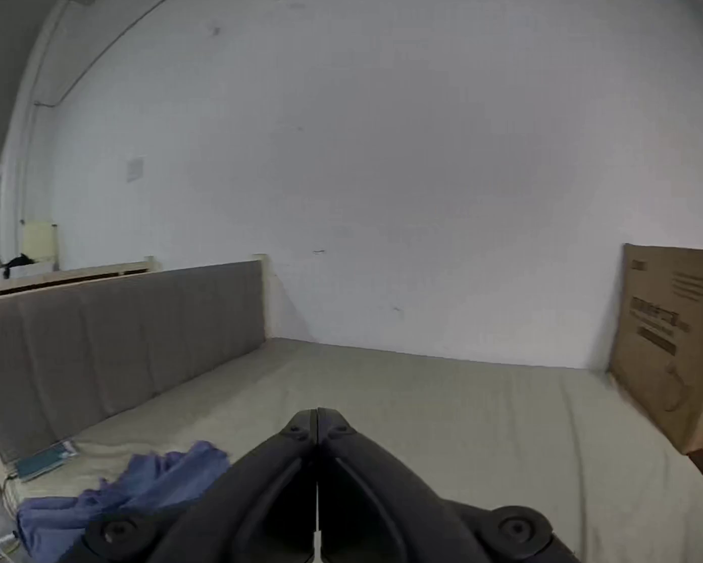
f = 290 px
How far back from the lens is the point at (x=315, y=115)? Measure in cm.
Somewhere near 109.3 centimetres.
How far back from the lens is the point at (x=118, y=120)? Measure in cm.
Somewhere near 149.9 centimetres.
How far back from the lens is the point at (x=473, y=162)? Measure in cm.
Somewhere near 94.8 centimetres.
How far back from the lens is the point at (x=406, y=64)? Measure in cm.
Somewhere near 95.0 centimetres.
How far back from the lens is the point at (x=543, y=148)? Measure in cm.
Somewhere near 85.5 centimetres.
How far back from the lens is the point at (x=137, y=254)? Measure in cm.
Somewhere near 155.1 centimetres.
